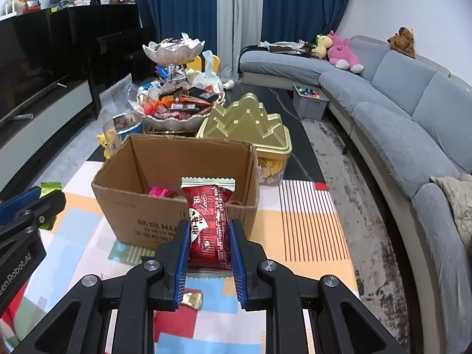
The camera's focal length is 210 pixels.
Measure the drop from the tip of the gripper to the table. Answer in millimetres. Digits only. 235
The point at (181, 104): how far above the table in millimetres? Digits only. 124
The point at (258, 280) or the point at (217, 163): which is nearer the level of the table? point at (217, 163)
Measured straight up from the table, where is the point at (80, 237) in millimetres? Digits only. 0
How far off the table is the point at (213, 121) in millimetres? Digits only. 137
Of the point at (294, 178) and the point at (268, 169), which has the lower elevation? point at (294, 178)
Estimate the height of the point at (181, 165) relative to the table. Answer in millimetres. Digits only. 91
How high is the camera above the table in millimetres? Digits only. 347
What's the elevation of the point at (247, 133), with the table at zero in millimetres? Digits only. 125
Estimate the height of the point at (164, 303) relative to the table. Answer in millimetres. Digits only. 272
